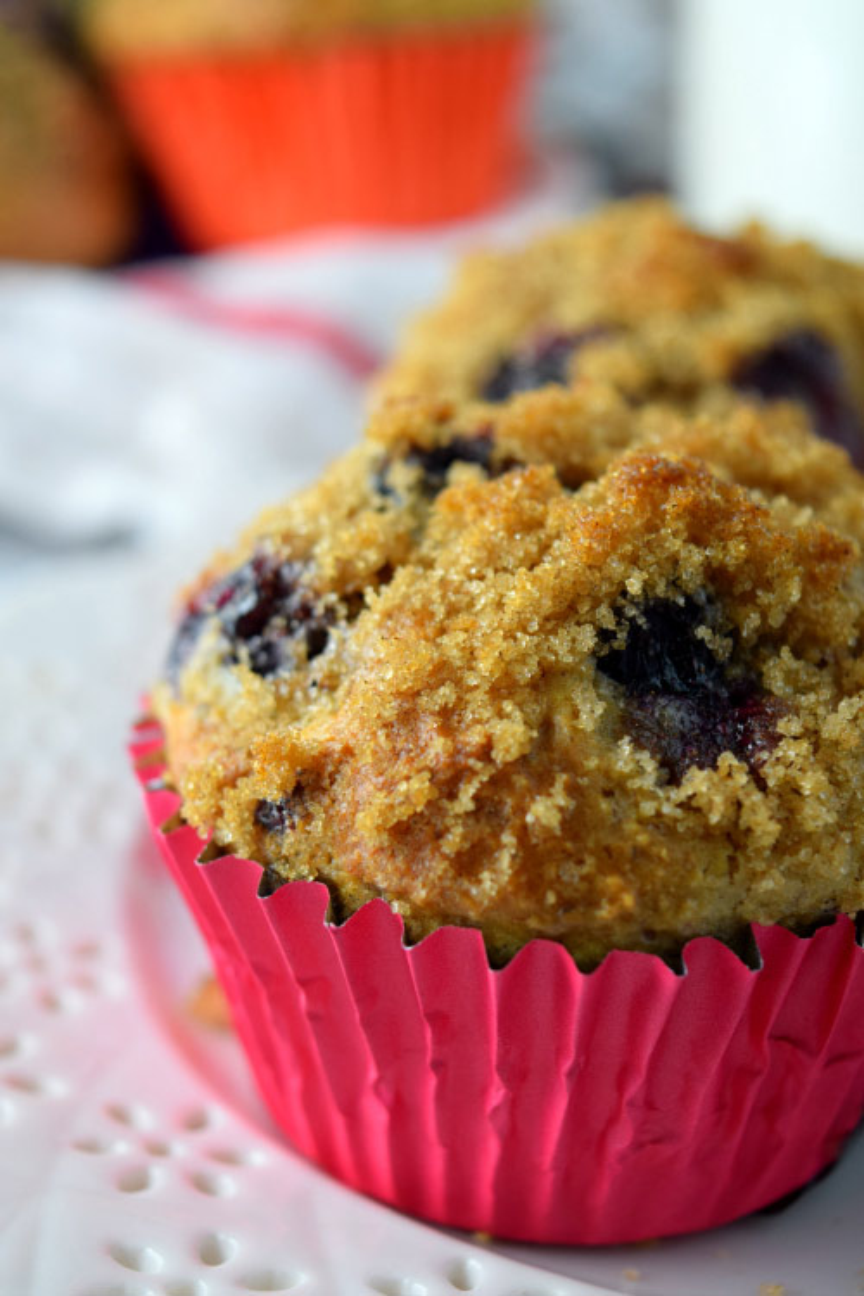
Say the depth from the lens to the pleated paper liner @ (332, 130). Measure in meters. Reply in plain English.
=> Around 0.323 meters.
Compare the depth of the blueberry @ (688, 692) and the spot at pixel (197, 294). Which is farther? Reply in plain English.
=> My answer is the spot at pixel (197, 294).
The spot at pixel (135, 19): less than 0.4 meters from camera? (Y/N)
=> Y
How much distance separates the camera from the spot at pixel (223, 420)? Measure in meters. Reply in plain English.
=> It's roughly 0.280 meters from the lens.
